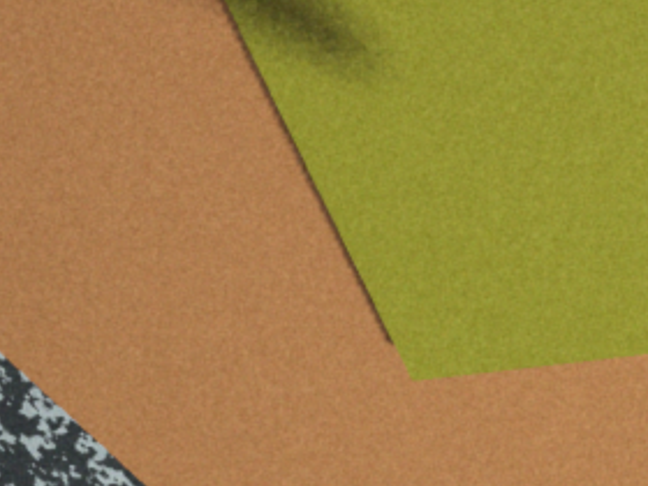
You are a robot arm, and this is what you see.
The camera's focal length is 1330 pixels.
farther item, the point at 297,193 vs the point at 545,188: the point at 297,193
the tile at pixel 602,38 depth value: 0.20 meters
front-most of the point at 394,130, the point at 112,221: the point at 394,130
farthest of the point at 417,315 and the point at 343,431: the point at 343,431
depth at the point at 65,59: 0.26 meters
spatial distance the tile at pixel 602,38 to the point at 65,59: 0.11 meters
